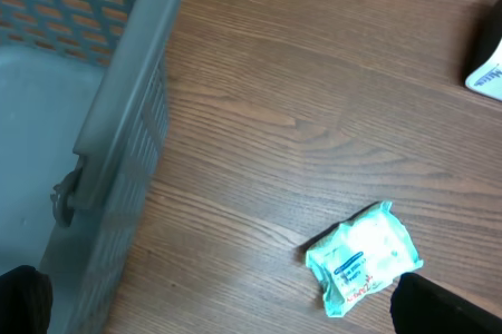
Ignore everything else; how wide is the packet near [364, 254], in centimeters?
7.4 centimeters.
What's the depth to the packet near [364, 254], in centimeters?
36.7 centimeters.
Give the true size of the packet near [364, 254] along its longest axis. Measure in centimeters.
10.4 centimeters.
